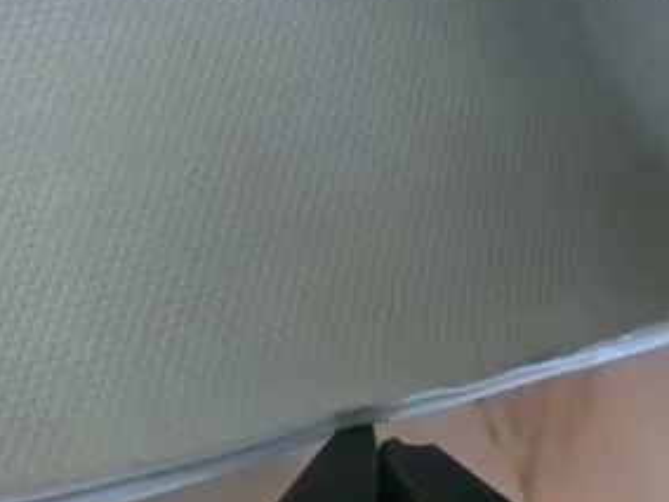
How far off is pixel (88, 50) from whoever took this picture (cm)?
12.6

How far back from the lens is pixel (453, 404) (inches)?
5.3

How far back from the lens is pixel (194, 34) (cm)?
13.3

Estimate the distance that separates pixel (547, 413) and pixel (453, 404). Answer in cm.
2.3

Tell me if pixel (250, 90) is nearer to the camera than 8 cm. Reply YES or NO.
NO.

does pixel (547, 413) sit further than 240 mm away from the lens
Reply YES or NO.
NO.

